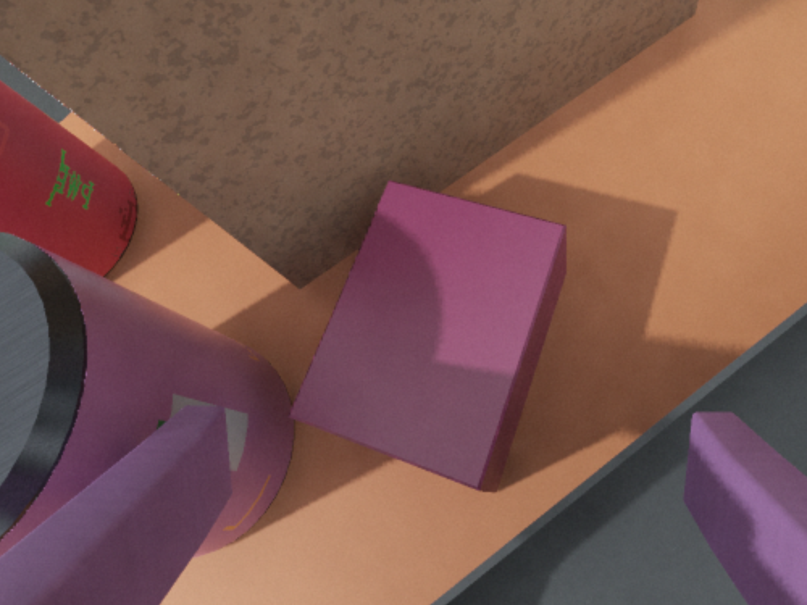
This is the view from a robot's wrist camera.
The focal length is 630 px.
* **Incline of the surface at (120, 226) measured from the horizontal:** 90°
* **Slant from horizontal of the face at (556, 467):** 0°
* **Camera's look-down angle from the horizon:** 68°
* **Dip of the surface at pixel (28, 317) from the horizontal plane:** 0°
